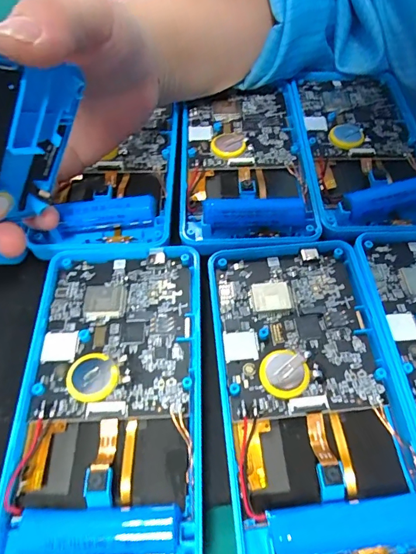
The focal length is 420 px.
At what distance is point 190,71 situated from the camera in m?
0.242

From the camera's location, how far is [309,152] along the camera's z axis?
24.6cm

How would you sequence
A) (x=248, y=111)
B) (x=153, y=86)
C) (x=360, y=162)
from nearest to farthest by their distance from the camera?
(x=153, y=86), (x=360, y=162), (x=248, y=111)

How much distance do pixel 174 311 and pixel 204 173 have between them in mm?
91

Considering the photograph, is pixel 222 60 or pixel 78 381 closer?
pixel 78 381

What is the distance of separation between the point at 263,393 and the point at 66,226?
0.418 ft

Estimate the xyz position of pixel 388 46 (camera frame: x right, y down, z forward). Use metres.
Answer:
(0.114, -0.146, 0.269)

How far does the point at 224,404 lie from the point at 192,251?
7.5 centimetres

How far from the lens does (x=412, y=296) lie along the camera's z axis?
0.189m

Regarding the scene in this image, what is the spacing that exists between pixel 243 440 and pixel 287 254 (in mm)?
91

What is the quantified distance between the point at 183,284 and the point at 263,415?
0.232 feet

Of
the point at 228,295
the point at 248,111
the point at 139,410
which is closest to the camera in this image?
the point at 139,410

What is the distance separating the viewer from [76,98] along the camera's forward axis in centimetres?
16.7

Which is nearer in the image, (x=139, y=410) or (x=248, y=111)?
(x=139, y=410)

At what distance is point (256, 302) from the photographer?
0.190 m

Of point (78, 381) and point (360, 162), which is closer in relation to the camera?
point (78, 381)

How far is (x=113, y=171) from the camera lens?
0.801 feet

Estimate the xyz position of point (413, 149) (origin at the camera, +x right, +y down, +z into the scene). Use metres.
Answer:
(0.121, -0.075, 0.247)

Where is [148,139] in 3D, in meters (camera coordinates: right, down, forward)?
(-0.035, -0.082, 0.259)

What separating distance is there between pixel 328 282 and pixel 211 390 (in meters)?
0.075

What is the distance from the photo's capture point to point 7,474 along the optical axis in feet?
0.501

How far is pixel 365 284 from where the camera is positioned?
19.3 cm

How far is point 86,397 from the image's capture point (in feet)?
0.554
